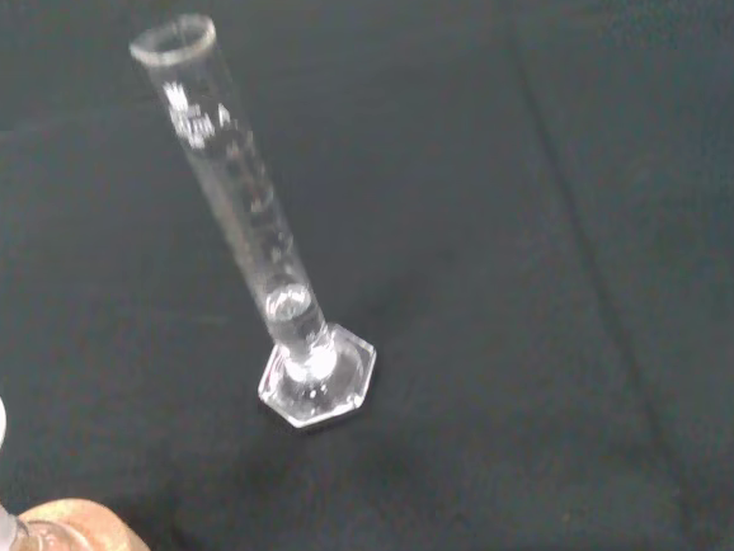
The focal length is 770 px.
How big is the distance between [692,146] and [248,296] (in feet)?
0.90

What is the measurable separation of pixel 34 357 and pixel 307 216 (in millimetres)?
179

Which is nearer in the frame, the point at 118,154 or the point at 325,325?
the point at 325,325

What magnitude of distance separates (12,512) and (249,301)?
15.9 centimetres

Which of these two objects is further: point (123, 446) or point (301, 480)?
point (123, 446)

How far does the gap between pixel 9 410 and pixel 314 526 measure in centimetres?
19.3

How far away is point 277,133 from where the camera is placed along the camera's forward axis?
0.56 metres

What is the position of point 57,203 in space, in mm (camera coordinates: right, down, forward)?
(-218, -51, 548)

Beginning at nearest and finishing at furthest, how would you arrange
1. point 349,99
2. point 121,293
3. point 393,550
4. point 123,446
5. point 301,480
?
point 393,550
point 301,480
point 123,446
point 121,293
point 349,99

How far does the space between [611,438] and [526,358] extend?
0.06 metres

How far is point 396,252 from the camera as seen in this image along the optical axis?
1.470 feet

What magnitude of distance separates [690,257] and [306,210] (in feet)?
0.73

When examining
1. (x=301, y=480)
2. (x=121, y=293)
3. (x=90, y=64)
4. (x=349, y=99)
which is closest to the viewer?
(x=301, y=480)

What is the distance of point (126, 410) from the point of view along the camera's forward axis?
0.41 meters

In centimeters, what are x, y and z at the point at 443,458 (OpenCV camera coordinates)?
(3.5, 8.3, 35.0)

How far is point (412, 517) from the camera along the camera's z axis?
13.15 inches

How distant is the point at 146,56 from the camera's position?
260 millimetres

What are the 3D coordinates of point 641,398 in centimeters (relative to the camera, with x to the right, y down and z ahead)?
(12.3, 5.5, 35.2)

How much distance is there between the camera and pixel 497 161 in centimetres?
48.6

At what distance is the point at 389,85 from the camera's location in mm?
570

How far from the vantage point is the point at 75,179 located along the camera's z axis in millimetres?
565

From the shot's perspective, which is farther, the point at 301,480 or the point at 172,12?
the point at 172,12

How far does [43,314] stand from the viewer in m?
0.47
